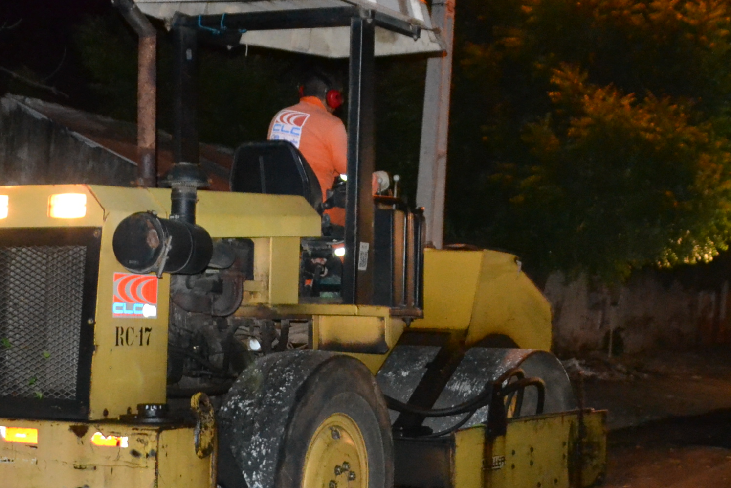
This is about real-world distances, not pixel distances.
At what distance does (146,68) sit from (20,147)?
7.79 metres

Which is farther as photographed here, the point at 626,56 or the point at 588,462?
the point at 626,56

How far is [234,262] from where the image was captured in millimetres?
6384

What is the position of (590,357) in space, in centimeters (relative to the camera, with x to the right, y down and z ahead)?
(427, 215, 2393)

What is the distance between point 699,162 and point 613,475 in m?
6.64

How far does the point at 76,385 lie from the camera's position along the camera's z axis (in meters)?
5.72

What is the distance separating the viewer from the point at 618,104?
16696 millimetres

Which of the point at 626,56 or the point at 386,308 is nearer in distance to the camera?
the point at 386,308

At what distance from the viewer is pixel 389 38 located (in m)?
7.11

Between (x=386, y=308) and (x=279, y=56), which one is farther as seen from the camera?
(x=279, y=56)

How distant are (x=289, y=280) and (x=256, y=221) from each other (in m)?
0.39

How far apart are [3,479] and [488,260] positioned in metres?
3.39

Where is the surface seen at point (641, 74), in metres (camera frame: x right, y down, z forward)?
(3.94, -2.43, 17.96)

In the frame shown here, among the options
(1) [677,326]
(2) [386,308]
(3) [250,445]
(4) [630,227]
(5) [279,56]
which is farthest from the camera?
(1) [677,326]

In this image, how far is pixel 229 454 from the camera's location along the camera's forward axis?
5.73 meters

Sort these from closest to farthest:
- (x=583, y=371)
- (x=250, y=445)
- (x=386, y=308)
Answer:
(x=250, y=445), (x=386, y=308), (x=583, y=371)

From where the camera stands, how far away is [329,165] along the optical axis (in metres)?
6.83

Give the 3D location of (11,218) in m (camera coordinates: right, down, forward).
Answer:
(-1.58, -0.11, 6.01)

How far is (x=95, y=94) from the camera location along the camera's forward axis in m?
25.3

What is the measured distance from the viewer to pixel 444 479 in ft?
22.8

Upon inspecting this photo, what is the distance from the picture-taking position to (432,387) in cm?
737

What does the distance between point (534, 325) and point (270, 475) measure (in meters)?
3.31

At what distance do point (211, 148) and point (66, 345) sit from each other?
13327mm
